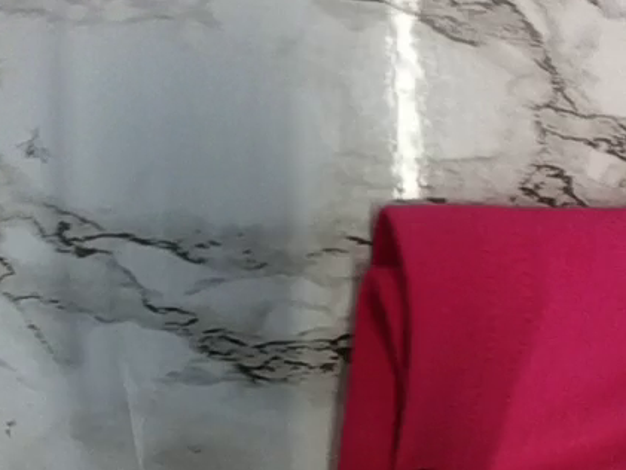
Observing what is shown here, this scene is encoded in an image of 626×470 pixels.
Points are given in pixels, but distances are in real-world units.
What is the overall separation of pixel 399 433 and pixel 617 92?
8.2 cm

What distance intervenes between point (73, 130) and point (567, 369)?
0.355 ft

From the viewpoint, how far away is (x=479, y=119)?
9.0 cm

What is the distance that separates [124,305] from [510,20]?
9.5cm

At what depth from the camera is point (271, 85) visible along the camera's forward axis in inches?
3.47

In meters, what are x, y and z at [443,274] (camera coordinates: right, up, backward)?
(0.024, -0.007, -0.088)

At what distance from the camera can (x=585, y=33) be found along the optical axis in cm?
8.7

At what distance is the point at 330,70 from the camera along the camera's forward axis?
0.289 ft

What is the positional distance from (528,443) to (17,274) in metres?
0.113

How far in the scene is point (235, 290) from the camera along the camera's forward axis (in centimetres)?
9.3

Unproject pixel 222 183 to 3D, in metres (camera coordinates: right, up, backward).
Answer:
(-0.017, 0.009, -0.091)

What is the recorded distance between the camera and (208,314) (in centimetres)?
9.4

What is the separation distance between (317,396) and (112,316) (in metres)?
0.044

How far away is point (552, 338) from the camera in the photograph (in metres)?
0.088

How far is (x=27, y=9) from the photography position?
0.085m

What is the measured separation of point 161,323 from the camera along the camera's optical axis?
9.4 centimetres

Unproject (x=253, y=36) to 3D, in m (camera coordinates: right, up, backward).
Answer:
(-0.010, 0.036, -0.087)

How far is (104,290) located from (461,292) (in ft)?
0.225
